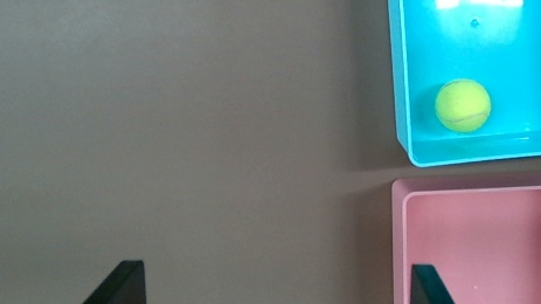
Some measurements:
Of the two upright gridlines in a rule-of-thirds overlay, which one, right or left, is closer to the tennis ball? Answer: Right
To set a sponge in the opposite half of the image from the tennis ball, should the robot put it in the right or left half? Answer: Left
